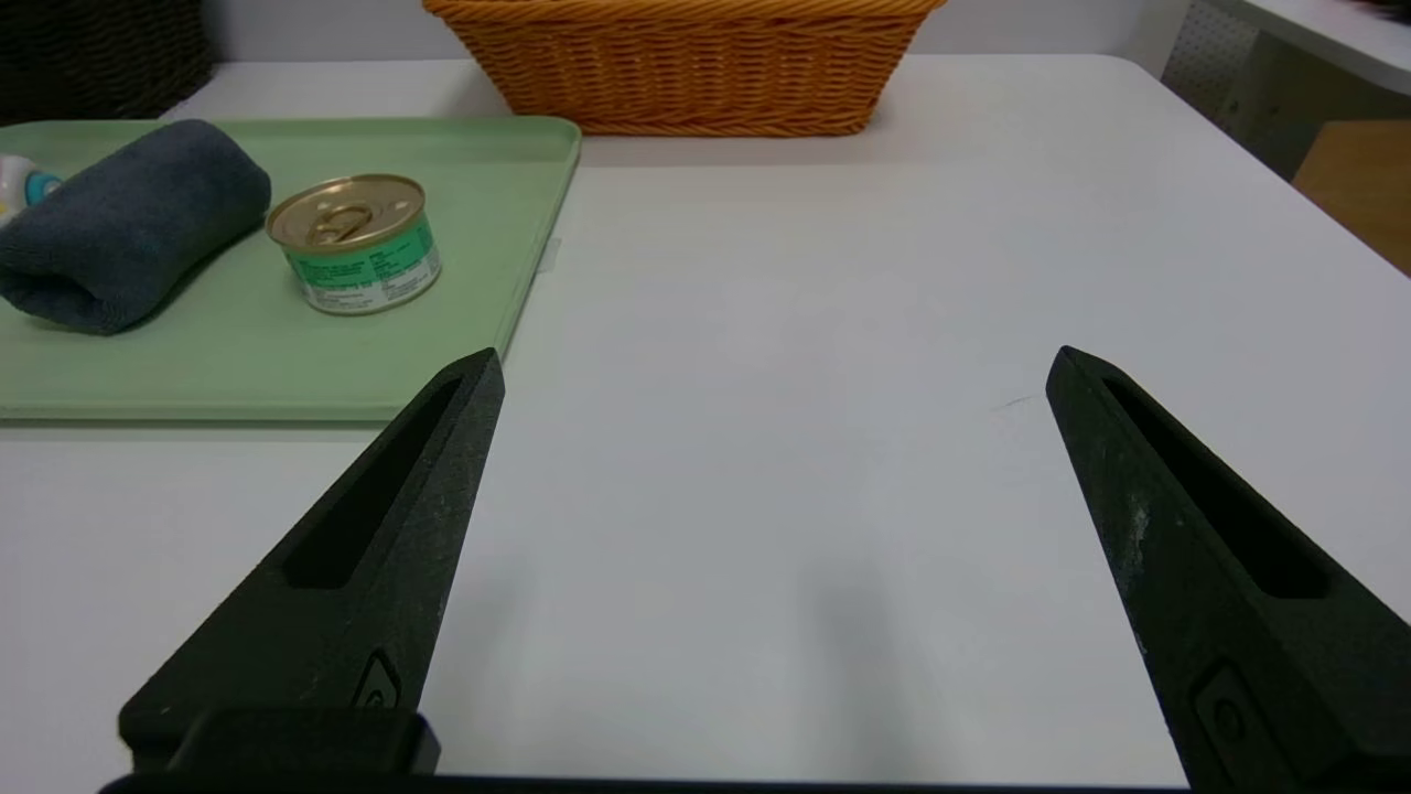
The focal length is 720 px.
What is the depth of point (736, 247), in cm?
35.2
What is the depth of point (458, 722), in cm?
18.2
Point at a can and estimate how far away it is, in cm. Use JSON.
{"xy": [354, 244], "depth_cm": 28.8}
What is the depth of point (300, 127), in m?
0.45
